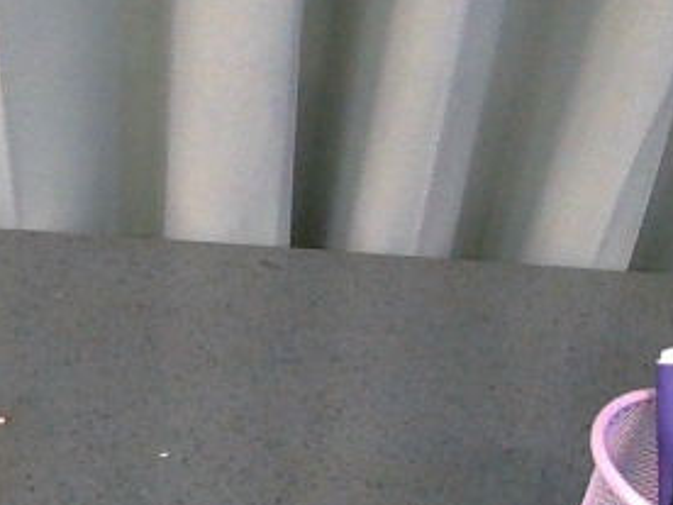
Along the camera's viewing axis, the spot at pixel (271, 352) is 57 centimetres out.
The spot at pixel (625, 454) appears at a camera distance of 40 centimetres.
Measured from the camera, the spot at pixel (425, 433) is 52 centimetres away.
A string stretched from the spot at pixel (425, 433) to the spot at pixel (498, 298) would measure 16 centimetres.
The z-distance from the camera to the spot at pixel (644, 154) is 66 centimetres.
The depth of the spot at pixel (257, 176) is 65 centimetres.
